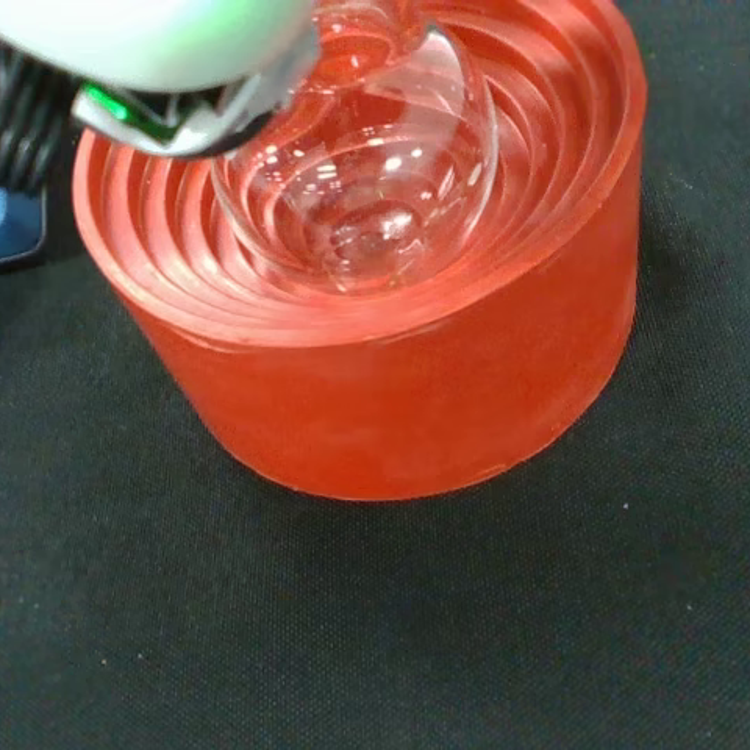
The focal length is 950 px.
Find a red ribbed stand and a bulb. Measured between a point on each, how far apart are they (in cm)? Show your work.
Red ribbed stand: pixel (413, 391), depth ≈ 14.2 cm
Bulb: pixel (358, 196), depth ≈ 15.8 cm
Offset in the image plane ≈ 3.3 cm
Depth offset = 15.8 − 14.2 = 1.6 cm
Distance = √(offset in the image plane² + depth offset²) = √(3.3² + 1.6²) = 3.7 cm
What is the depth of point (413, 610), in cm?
15.7
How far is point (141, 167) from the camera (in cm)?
16.9
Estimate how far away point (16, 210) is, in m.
0.205
